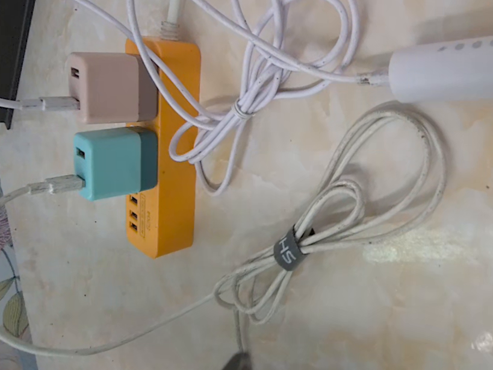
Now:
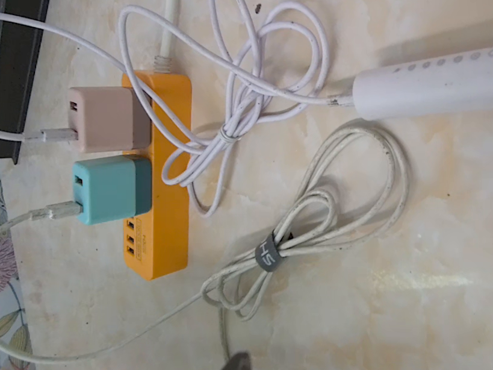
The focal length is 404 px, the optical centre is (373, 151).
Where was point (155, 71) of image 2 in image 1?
[161, 38]
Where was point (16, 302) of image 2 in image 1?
[10, 269]
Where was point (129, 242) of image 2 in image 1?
[131, 218]
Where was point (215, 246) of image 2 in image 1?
[223, 226]
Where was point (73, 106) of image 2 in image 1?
[74, 73]
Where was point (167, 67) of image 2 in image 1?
[175, 34]
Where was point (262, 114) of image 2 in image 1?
[280, 89]
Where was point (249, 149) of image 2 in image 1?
[264, 126]
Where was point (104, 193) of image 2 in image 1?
[107, 167]
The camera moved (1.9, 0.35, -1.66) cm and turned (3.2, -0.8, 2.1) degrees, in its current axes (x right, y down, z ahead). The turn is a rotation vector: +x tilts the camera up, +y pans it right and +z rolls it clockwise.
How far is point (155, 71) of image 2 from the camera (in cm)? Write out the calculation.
Match in image 1: (161, 38)
Lens distortion: small, but non-square pixels can throw off triangulation
Depth by eye ≈ 32.1 cm
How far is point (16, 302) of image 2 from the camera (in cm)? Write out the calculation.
Match in image 1: (10, 269)
Lens distortion: small, but non-square pixels can throw off triangulation
Depth by eye ≈ 68.8 cm
